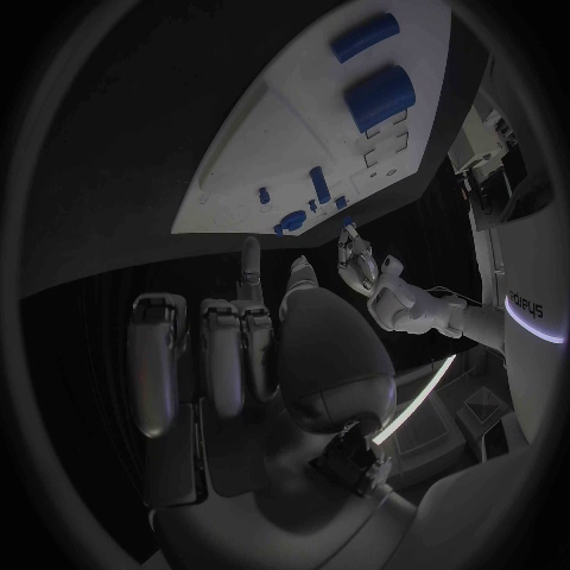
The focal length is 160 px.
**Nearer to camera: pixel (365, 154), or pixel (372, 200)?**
Pixel (365, 154)

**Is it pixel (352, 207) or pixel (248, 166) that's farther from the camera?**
Pixel (352, 207)

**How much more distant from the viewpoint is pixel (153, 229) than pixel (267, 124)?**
Roughly 8.7 centimetres

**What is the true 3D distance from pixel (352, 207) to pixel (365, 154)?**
Roughly 27.8 centimetres

